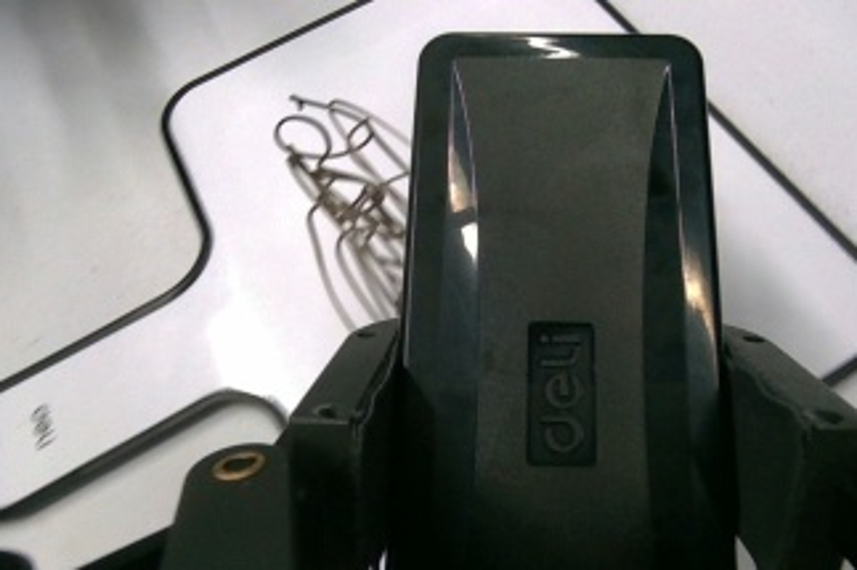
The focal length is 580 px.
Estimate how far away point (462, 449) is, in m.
0.074
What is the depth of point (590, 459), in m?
0.072
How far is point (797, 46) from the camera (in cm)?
19.4
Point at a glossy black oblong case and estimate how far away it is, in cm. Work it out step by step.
Pixel: (561, 489)
Edge pixels: (404, 335), (717, 335)
Span in pixels = 717 - 404 = 313 px
Actual span ~ 4.2 cm
Distance = focal length * actual span / span in pixels = 580 * 4.2 / 313 = 7.8 cm
